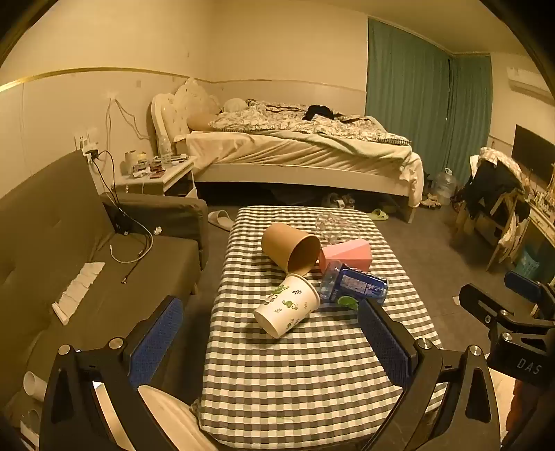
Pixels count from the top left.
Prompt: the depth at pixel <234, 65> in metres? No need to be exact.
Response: 2.1 meters

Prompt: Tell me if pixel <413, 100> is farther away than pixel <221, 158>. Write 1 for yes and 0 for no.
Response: 1

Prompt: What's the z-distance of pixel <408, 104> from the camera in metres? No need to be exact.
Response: 2.2 meters

